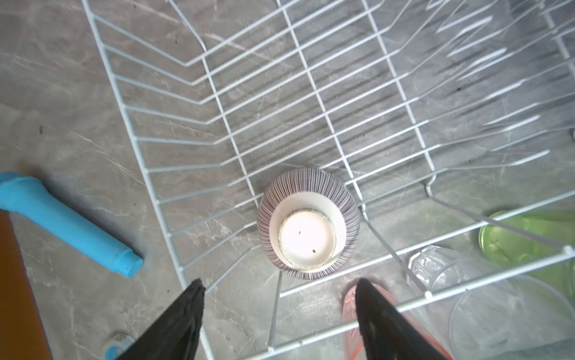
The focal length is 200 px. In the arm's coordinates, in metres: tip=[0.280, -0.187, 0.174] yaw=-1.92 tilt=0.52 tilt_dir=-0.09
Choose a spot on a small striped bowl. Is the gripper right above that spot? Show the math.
Small striped bowl: at (308, 214)
Where the gripper would land: (292, 242)
Gap right in the image ≈ 0.015 m
Gap up in the image ≈ 0.024 m
Image right, in the arm's axes = (cos(yaw), sin(yaw)) = (cos(-1.92), sin(-1.92)) = (-0.342, -0.940)
Image up, in the arm's axes = (-sin(yaw), cos(yaw)) = (0.940, -0.342)
Move = gap right * image right + gap up * image up = 0.015 * (-0.342, -0.940) + 0.024 * (0.940, -0.342) = (0.017, -0.022) m
Target = tip + move = (0.280, -0.187) + (0.017, -0.022) = (0.297, -0.209) m
Length of the move = sqrt(0.017^2 + (-0.022)^2) = 0.028 m
Lined up (within 0.02 m)? 0.028 >= 0.02, so no
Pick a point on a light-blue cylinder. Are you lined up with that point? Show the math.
Light-blue cylinder: at (72, 229)
Where the gripper would land: (292, 242)
Gap right in the image ≈ -0.298 m
Gap up in the image ≈ -0.009 m (measured parallel to the ground, though from here the point appears above the landing spot)
Image right, in the arm's axes = (cos(yaw), sin(yaw)) = (cos(-1.92), sin(-1.92)) = (-0.342, -0.940)
Image up, in the arm's axes = (-sin(yaw), cos(yaw)) = (0.940, -0.342)
Move = gap right * image right + gap up * image up = -0.298 * (-0.342, -0.940) + (-0.009) * (0.940, -0.342) = (0.093, 0.283) m
Target = tip + move = (0.280, -0.187) + (0.093, 0.283) = (0.373, 0.096) m
Length of the move = sqrt(0.093^2 + 0.283^2) = 0.298 m
Lined up (within 0.02 m)? 0.298 >= 0.02, so no
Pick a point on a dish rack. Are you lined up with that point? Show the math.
Dish rack: at (442, 50)
Where the gripper would land: (292, 242)
Gap right in the image ≈ 0.168 m
Gap up in the image ≈ 0.190 m
Image right, in the arm's axes = (cos(yaw), sin(yaw)) = (cos(-1.92), sin(-1.92)) = (-0.342, -0.940)
Image up, in the arm's axes = (-sin(yaw), cos(yaw)) = (0.940, -0.342)
Move = gap right * image right + gap up * image up = 0.168 * (-0.342, -0.940) + 0.190 * (0.940, -0.342) = (0.121, -0.223) m
Target = tip + move = (0.280, -0.187) + (0.121, -0.223) = (0.401, -0.410) m
Length of the move = sqrt(0.121^2 + (-0.223)^2) = 0.254 m
Lined up (within 0.02 m)? 0.254 >= 0.02, so no
